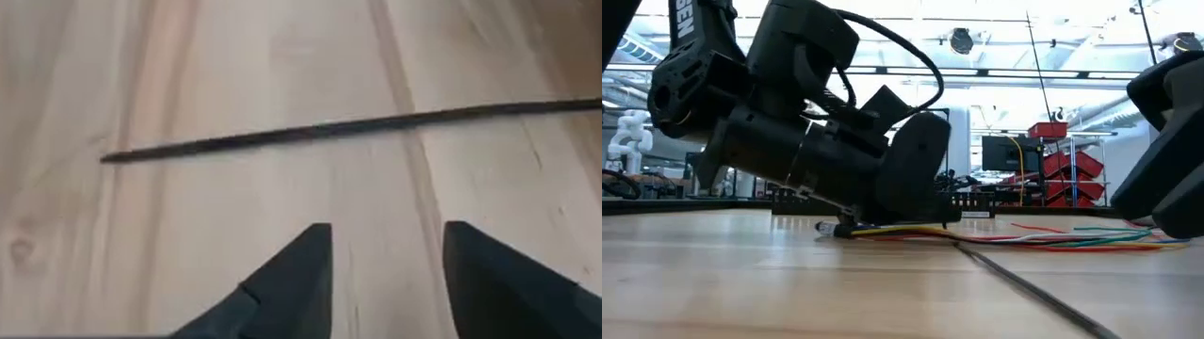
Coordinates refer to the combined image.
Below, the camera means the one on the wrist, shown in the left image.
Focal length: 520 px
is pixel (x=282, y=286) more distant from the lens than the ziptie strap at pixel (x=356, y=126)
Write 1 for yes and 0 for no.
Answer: 0
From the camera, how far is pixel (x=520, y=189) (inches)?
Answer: 5.9
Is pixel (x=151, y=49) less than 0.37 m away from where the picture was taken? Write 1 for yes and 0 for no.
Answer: 1
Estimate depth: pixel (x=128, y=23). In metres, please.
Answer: 0.172
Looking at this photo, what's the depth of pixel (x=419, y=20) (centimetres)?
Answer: 18.3
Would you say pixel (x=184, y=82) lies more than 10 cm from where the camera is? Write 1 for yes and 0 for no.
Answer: 1
